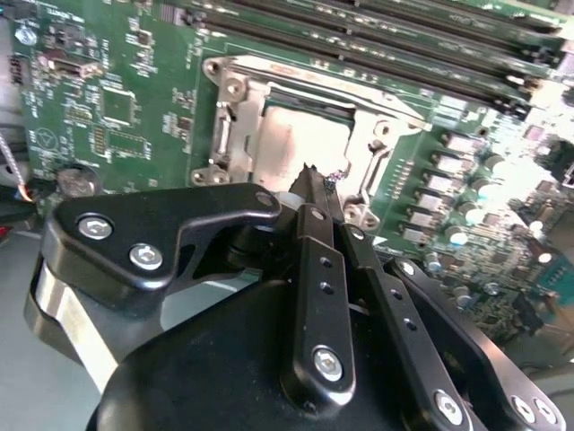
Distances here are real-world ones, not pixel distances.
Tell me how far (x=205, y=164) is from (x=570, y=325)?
20.9cm

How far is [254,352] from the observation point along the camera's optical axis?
0.222 ft

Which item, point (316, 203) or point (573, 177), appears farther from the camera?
point (573, 177)

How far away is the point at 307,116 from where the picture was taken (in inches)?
6.25

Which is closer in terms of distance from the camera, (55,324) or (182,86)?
(55,324)

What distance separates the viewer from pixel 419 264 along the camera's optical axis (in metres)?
0.20

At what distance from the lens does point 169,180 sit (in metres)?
0.19

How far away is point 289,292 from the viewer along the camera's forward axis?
0.09 metres

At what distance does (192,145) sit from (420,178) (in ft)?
0.38

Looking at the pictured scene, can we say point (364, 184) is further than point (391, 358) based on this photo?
Yes

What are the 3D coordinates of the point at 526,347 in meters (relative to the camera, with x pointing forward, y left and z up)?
(0.210, -0.144, -0.080)

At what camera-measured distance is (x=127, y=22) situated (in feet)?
0.51

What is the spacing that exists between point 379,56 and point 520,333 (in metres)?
0.19

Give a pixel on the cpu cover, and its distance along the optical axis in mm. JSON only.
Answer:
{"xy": [235, 135], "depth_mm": 167}

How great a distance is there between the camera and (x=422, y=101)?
157mm

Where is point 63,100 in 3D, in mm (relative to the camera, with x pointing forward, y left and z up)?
(176, 111, 57)

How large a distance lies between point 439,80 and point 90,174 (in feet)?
0.59

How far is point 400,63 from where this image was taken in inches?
5.83
